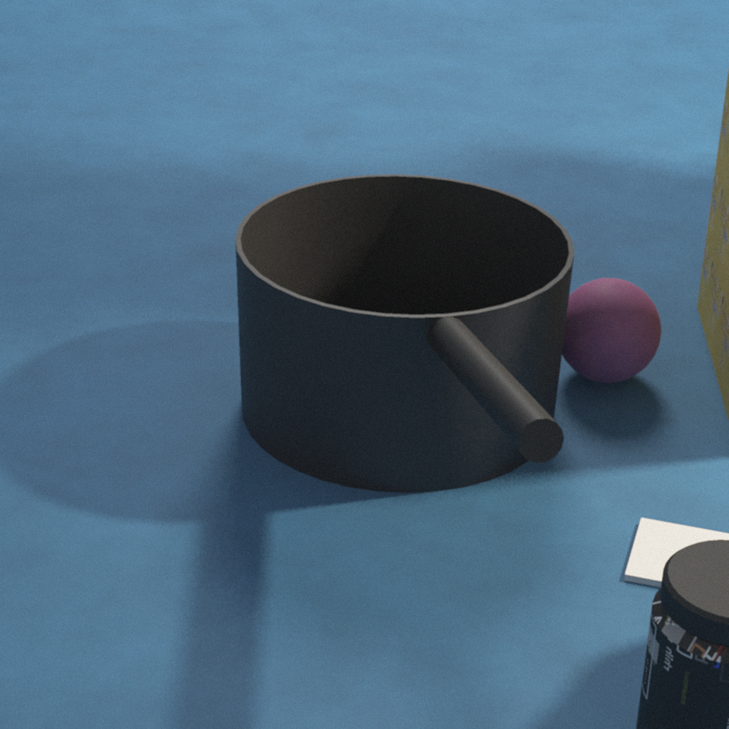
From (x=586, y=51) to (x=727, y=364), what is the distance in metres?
0.68

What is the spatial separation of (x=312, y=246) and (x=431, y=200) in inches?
3.24

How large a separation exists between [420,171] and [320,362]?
48.2 cm

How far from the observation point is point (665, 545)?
969 millimetres

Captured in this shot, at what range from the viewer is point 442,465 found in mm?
1010

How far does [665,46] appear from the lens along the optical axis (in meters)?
1.73

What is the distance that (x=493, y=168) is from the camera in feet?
4.75

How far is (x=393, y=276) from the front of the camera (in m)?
1.16

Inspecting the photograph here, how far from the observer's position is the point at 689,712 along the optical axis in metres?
0.76

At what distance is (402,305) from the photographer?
1.17 metres

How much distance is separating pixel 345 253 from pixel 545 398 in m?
0.18

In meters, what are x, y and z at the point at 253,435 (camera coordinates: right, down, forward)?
(-0.067, 0.043, 1.062)

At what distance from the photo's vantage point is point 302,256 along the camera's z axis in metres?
1.13

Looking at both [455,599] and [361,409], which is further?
[361,409]

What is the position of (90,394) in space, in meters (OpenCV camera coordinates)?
(-0.172, 0.019, 1.104)

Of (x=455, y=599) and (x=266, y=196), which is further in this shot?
(x=266, y=196)

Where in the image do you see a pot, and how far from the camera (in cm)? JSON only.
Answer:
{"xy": [394, 368], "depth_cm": 97.4}

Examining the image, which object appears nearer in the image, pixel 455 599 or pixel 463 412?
pixel 455 599
